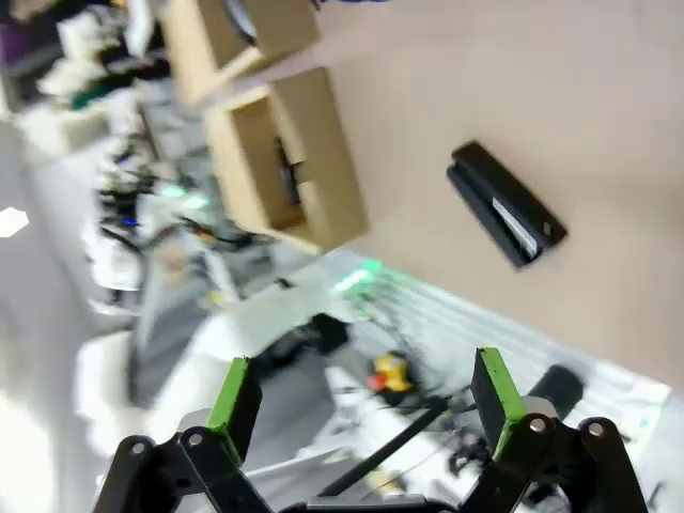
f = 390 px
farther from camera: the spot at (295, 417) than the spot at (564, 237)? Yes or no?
yes

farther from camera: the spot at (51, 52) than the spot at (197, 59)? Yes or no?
yes

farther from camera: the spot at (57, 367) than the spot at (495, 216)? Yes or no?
yes

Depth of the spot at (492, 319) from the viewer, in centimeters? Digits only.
62.3

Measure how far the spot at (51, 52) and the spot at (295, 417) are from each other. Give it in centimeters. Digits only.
583.2

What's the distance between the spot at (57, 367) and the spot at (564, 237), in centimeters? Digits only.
405.9

